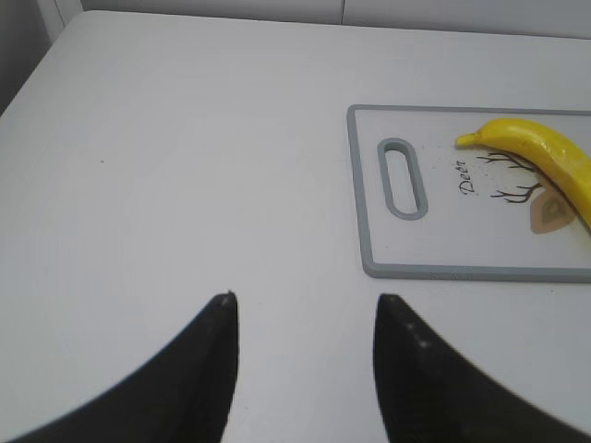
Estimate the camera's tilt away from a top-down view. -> 38 degrees.
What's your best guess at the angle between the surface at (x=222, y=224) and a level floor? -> 0 degrees.
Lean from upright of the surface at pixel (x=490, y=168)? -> 89 degrees.
